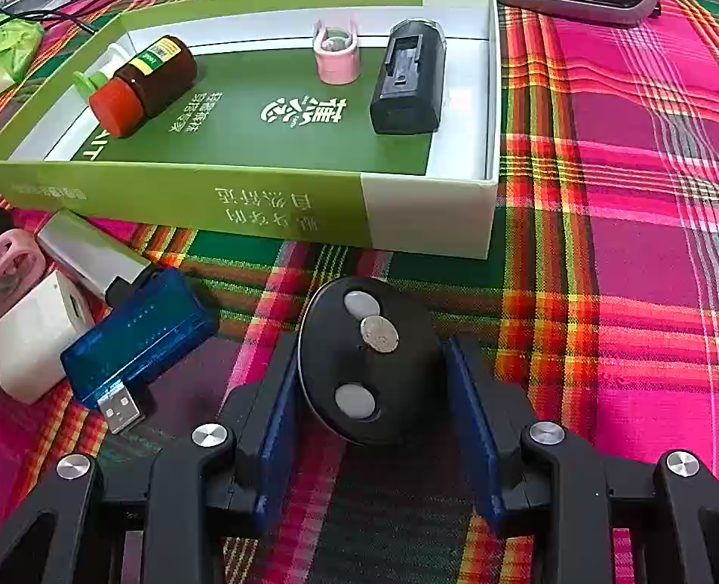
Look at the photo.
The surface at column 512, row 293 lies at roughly 0.137 m from the camera.
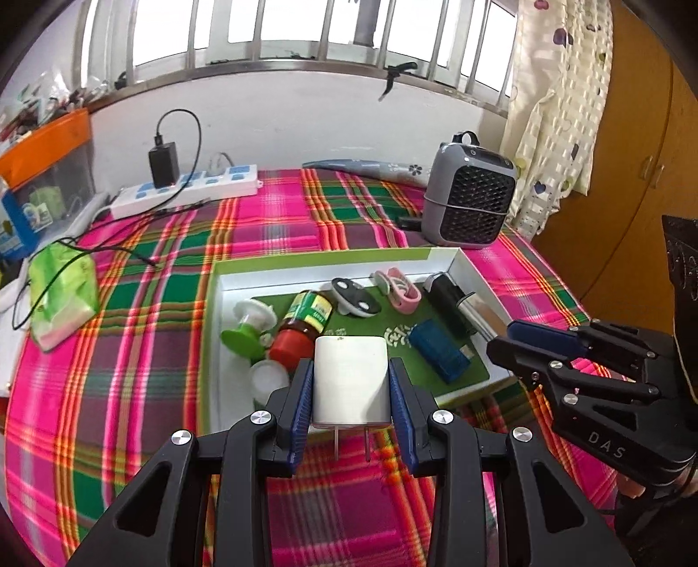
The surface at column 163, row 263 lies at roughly 0.243 m from the camera.
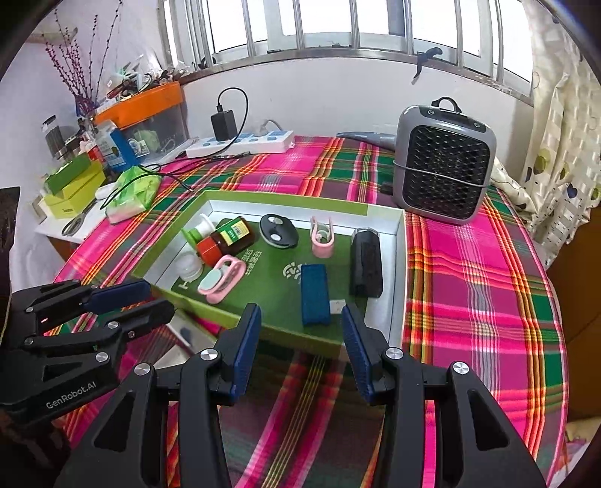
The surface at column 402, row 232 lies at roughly 0.199 m from the camera.
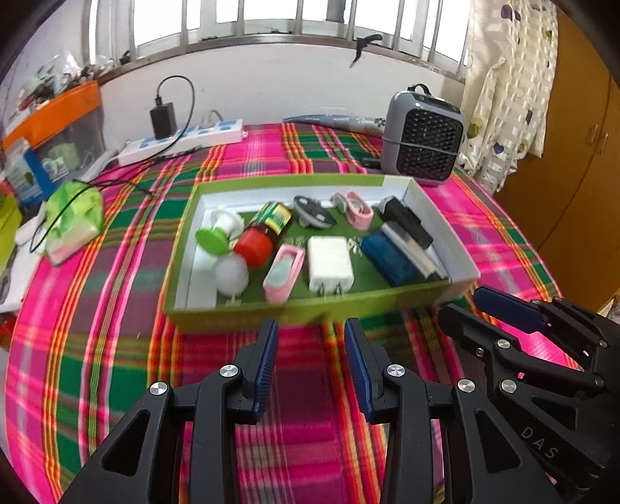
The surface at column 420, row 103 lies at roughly 0.218 m from the camera.
